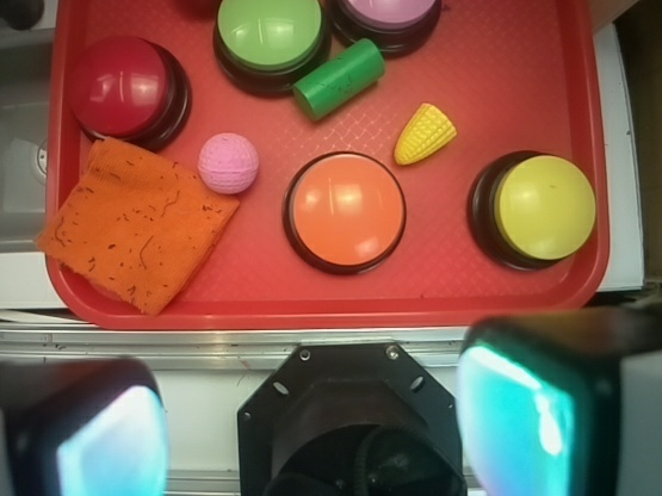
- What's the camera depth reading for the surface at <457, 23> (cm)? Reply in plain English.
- The surface at <457, 23> sits about 29.3 centimetres away.
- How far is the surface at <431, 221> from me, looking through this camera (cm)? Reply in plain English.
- It's 28.9 centimetres away.
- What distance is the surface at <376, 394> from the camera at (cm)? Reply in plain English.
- 23.8 centimetres, roughly.
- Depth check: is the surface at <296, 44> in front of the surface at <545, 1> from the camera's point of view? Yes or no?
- Yes
